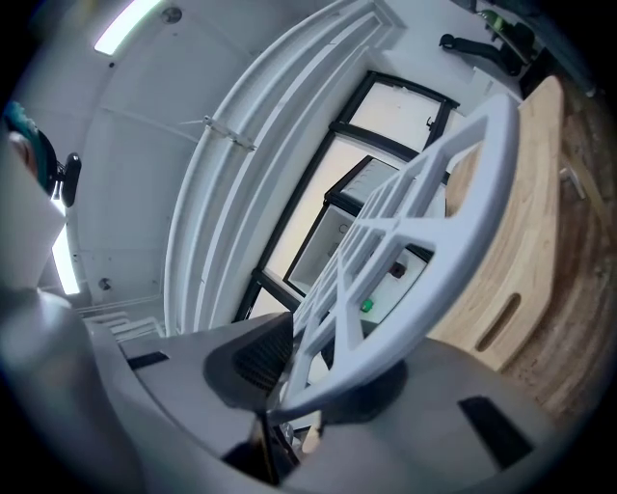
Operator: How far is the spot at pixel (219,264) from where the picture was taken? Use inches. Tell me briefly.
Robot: Seen from the camera, the spot at pixel (219,264) lies at a depth of 52.1 in.
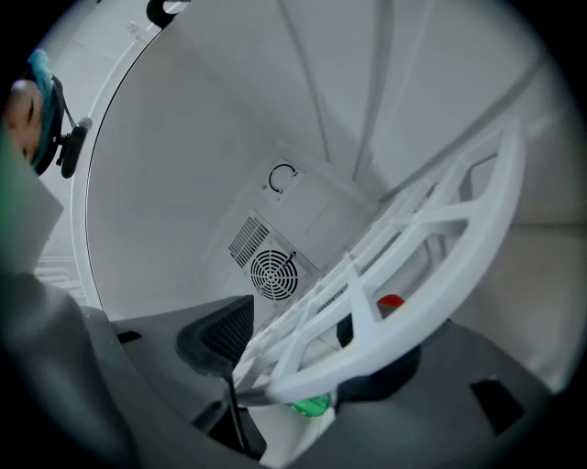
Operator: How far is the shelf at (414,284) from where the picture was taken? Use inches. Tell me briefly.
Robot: Seen from the camera, the shelf at (414,284) lies at a depth of 5.8 in.
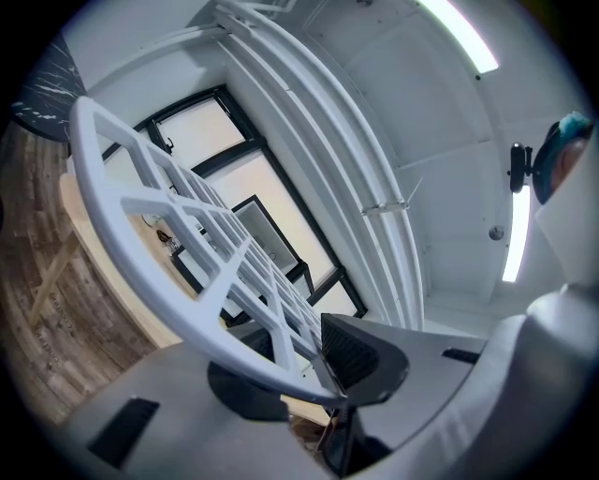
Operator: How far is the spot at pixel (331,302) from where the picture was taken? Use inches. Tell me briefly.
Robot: Seen from the camera, the spot at pixel (331,302) lies at a depth of 65.7 in.
